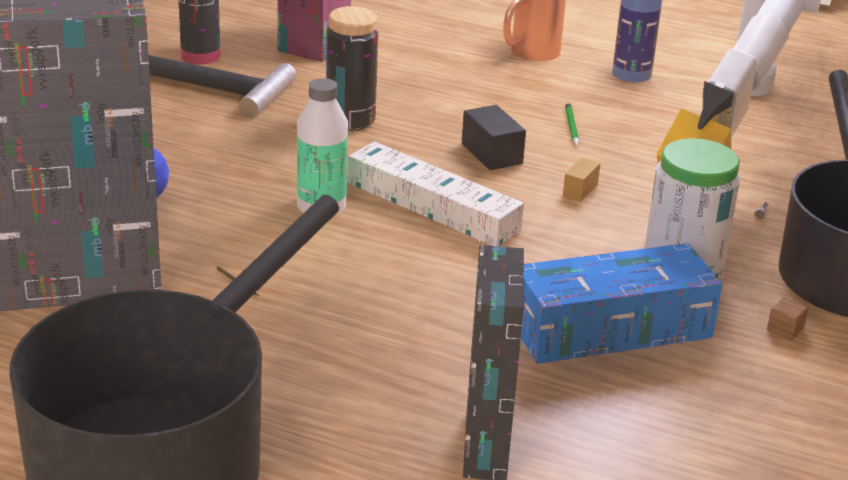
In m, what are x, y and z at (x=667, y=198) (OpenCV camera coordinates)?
(0.242, -0.041, 1.473)

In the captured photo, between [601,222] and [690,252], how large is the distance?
7.32 inches

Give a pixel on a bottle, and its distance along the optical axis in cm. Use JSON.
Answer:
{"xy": [322, 147], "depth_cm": 157.3}

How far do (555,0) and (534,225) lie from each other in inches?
17.55

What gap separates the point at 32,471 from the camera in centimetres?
117.6

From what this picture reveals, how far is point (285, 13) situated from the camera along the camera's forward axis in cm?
194.3

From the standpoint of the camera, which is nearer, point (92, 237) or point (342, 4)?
point (92, 237)

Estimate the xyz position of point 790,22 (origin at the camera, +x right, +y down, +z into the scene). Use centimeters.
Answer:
(41.0, -24.3, 165.4)

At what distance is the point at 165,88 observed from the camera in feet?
6.13

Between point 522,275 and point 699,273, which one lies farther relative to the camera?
point 699,273

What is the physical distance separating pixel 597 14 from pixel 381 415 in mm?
985

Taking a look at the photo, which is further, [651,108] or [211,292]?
[651,108]

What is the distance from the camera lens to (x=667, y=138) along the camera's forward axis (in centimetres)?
156.2

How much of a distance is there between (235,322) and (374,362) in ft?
0.62

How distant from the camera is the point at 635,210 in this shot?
166.1cm

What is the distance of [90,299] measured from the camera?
1260 millimetres

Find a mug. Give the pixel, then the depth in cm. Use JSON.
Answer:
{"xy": [535, 28], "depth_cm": 196.6}

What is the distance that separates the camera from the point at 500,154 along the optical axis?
171.8cm

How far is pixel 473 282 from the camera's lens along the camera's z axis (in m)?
1.52
